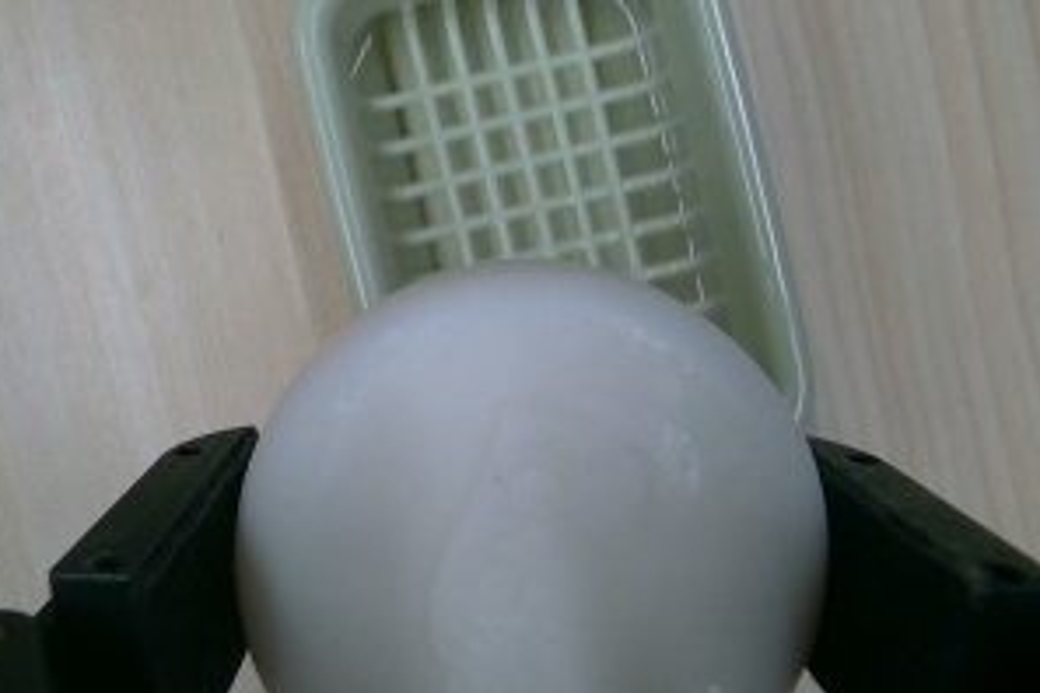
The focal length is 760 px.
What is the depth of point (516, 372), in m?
0.071
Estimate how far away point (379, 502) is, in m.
0.073
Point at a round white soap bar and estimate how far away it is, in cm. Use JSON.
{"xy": [534, 523], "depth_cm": 7.1}
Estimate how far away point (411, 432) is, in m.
0.072
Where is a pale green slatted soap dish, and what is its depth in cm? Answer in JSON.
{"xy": [537, 131], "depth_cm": 16.4}
